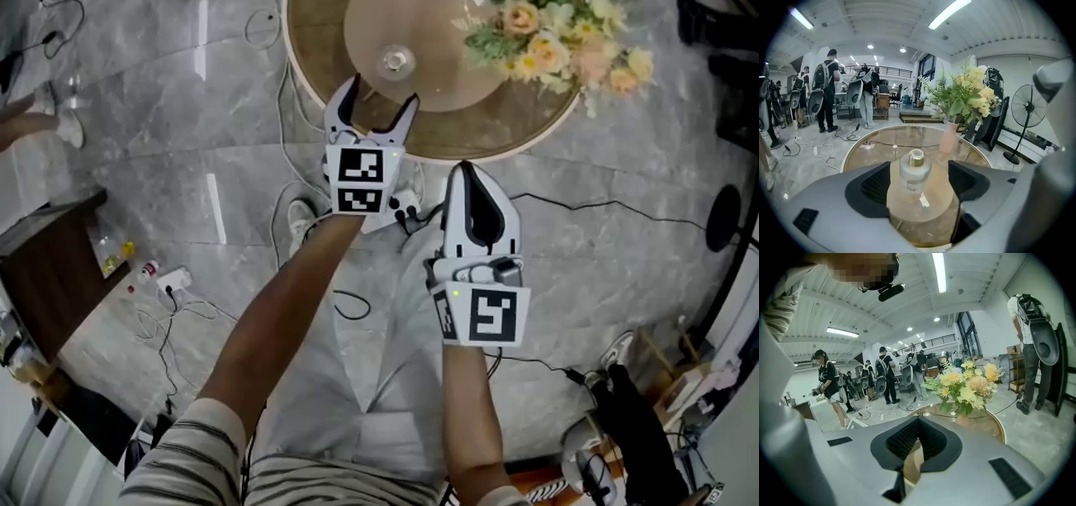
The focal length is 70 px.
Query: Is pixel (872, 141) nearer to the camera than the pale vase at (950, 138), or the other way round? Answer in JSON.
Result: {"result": "pale vase at (950, 138)"}
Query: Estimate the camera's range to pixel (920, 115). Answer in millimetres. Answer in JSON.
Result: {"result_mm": 2564}
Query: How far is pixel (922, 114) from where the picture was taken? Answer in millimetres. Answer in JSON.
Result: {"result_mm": 2600}
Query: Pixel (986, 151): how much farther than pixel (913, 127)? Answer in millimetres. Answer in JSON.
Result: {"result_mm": 542}
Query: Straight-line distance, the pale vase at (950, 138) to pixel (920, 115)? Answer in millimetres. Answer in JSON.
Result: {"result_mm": 2307}
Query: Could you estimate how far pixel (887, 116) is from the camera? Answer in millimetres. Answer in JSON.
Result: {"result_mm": 2253}
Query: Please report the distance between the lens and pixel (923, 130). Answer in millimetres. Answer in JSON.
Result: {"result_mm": 569}
